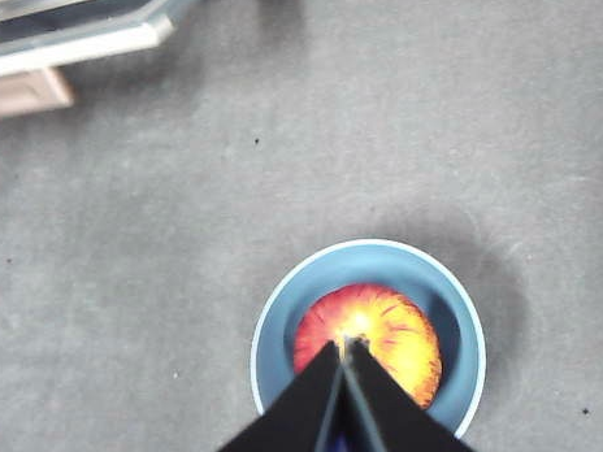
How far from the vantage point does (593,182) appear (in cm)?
32.2

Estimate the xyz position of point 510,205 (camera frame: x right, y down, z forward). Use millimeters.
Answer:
(122, -12, 336)

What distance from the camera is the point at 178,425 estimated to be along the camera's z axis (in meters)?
0.37

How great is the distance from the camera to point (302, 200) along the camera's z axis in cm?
39.1

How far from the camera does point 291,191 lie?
0.40 metres

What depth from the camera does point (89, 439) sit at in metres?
0.40

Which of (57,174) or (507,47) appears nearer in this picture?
(507,47)

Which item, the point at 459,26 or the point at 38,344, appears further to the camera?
the point at 38,344

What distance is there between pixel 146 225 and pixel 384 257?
0.20 m

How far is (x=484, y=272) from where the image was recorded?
1.085 feet

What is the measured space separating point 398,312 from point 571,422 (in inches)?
4.29

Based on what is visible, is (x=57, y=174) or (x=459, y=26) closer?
(x=459, y=26)

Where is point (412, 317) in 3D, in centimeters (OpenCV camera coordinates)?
(5.4, 4.5, 28.1)

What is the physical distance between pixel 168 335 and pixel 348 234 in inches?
5.50

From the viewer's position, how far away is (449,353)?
0.31 metres

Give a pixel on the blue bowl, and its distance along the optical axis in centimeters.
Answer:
(465, 348), 28.9 centimeters

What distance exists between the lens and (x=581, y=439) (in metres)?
0.28

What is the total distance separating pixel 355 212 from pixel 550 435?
0.560 feet
